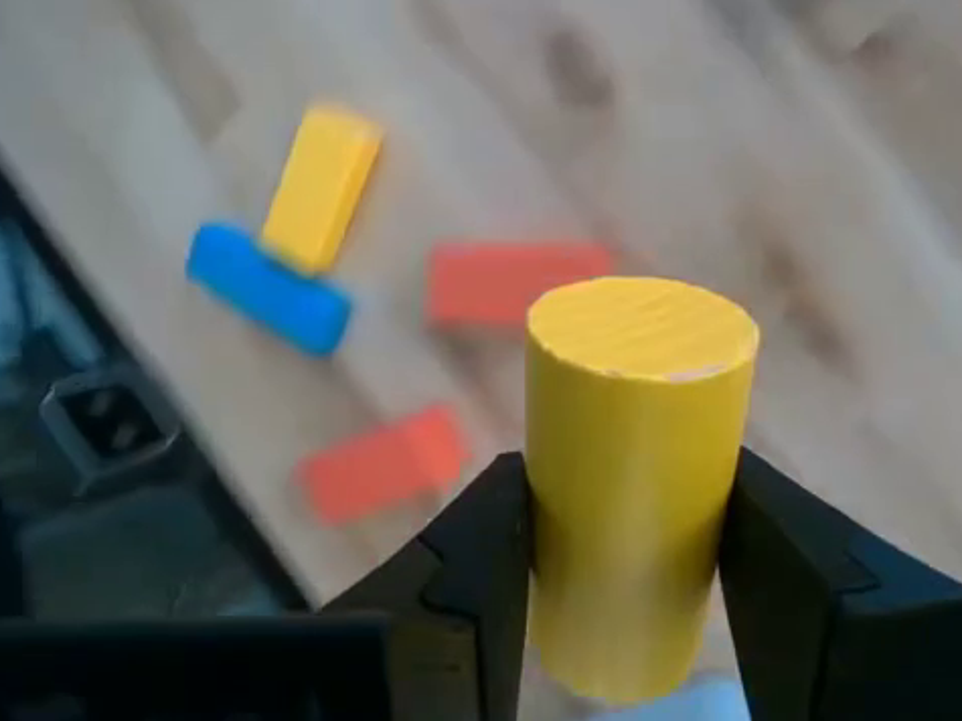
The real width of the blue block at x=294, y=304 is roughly 27 mm.
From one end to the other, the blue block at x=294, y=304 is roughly 77 mm.
